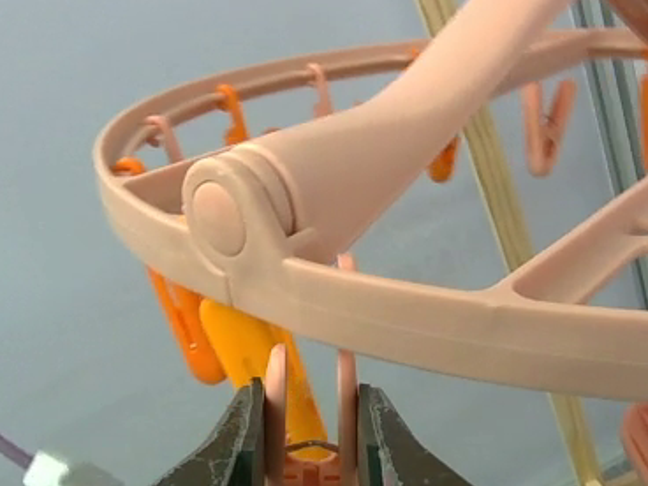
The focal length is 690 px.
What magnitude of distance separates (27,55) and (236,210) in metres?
0.50

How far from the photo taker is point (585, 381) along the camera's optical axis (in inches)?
4.10

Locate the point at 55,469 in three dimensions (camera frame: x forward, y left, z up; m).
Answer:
(0.308, 0.124, -0.104)

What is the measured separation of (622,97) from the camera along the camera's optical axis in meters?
0.64

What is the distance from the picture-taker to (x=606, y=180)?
2.281ft

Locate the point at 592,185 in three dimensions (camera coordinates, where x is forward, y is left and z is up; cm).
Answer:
(69.3, -26.8, 5.6)

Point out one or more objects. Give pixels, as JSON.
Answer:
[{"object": "ring", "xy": [504, 316]}]

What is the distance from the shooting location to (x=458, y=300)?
11.0 centimetres

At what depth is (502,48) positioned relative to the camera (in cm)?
18.6

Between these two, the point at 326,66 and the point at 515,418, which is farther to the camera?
the point at 515,418

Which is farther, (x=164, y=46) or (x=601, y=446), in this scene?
(x=601, y=446)

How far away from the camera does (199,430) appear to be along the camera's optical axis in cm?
67.1

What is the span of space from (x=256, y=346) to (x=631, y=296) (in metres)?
0.68

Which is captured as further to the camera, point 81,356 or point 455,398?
point 455,398

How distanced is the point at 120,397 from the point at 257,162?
0.56 metres

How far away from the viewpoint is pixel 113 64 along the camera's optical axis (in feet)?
1.88

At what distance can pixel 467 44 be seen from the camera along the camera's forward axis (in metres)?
0.18

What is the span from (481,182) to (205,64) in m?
0.25
